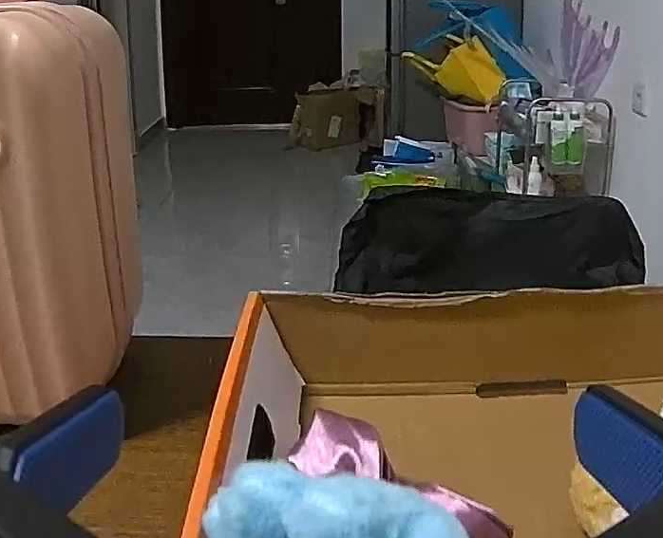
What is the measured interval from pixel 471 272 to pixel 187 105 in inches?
150.84

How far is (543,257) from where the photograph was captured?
1.119m

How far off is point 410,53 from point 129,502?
2459 mm

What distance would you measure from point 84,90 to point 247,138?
408.2cm

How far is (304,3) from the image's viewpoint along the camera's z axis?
436.7cm

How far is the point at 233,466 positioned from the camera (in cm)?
27.8

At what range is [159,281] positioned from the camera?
8.053 ft

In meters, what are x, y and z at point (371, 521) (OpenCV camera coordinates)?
(0.011, 0.071, 0.190)

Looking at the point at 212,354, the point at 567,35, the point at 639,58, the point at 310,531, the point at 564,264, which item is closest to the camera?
the point at 310,531

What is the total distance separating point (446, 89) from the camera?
2551mm

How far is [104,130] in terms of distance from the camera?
1.233ft

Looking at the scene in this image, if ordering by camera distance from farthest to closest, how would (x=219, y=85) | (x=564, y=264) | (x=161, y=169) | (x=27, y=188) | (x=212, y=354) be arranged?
1. (x=219, y=85)
2. (x=161, y=169)
3. (x=564, y=264)
4. (x=212, y=354)
5. (x=27, y=188)

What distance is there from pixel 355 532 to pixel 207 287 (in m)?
2.257

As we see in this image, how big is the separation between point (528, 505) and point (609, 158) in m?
1.713

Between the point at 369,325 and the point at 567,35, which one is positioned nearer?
the point at 369,325

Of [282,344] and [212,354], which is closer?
[282,344]

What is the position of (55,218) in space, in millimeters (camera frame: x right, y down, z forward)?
(-136, -23, 331)

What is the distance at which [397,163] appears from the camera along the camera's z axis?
9.119 feet

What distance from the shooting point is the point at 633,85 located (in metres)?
1.686

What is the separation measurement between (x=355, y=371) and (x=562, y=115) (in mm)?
1496

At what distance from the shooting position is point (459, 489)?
35.3cm

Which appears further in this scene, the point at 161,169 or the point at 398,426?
the point at 161,169

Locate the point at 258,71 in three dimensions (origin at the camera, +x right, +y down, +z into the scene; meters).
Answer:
(-0.482, -1.292, 4.534)
